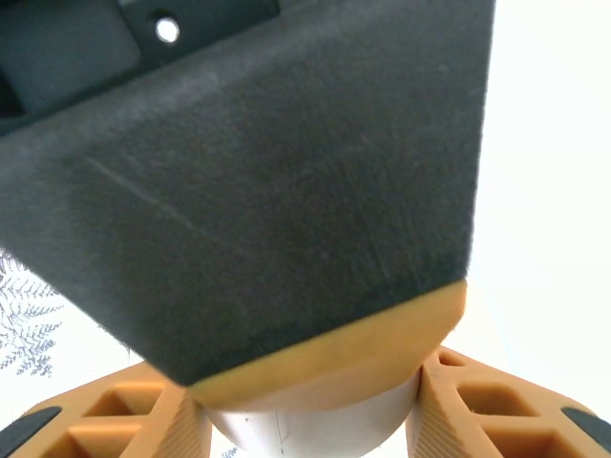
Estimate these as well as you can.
I need to know which is nearer the camera, point column 320, row 70 or point column 547, row 363. It looks like point column 320, row 70 is nearer.
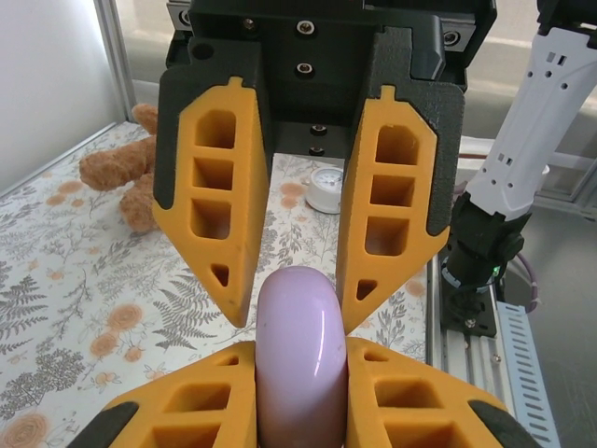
I need to know which is nearer the camera, point column 405, row 300 or point column 243, row 222. It looks like point column 243, row 222 is nearer.
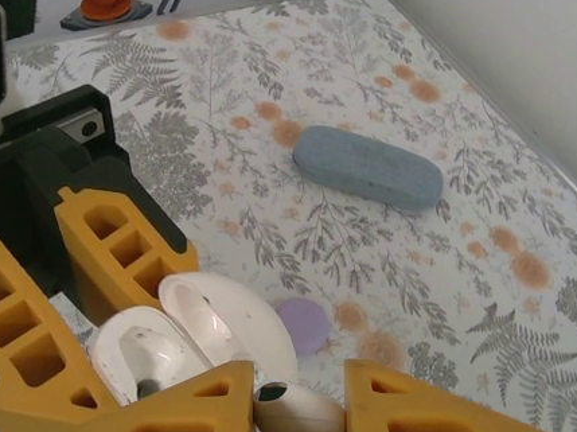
I need to know which is nearer the camera, point column 206, row 77 or point column 466, row 374. It looks like point column 466, row 374 is nearer.
